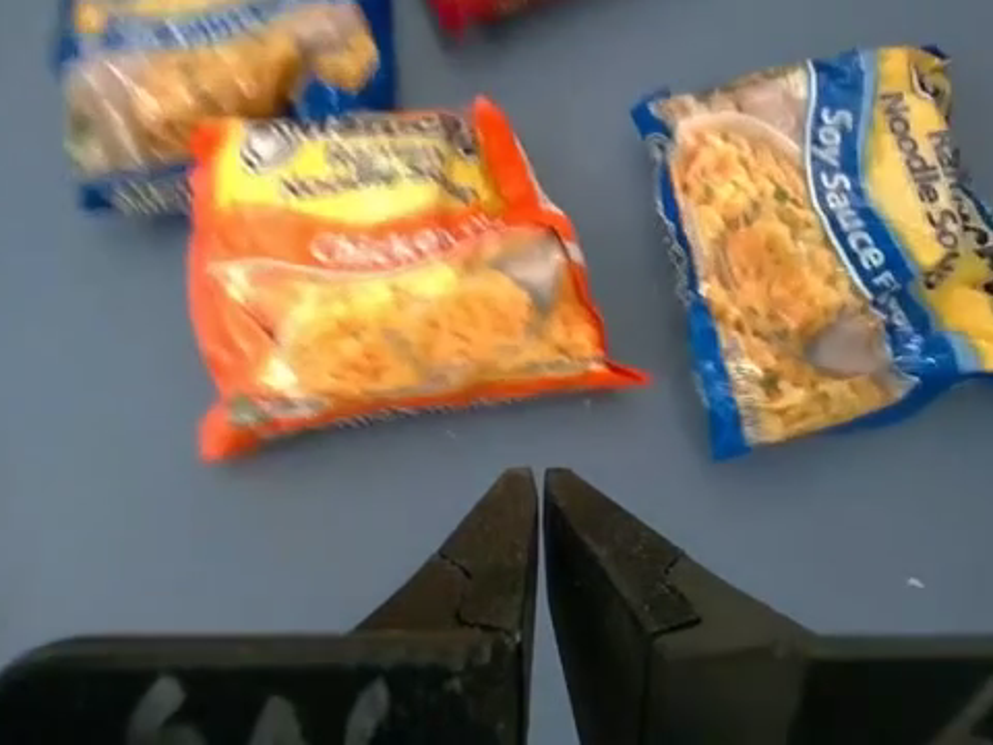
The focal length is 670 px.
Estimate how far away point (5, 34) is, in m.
0.30
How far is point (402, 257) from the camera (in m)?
0.20
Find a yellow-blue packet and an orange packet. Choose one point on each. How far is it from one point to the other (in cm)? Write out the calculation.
Yellow-blue packet: at (865, 247), depth ~ 19.5 cm
Orange packet: at (400, 270), depth ~ 20.1 cm
Difference across the image ~ 13.7 cm
Depth difference = 20.1 - 19.5 = 0.6 cm
Distance = sqrt(difference across the image**2 + depth difference**2) = sqrt(13.7**2 + 0.6**2) = 13.7 cm
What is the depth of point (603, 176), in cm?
25.0
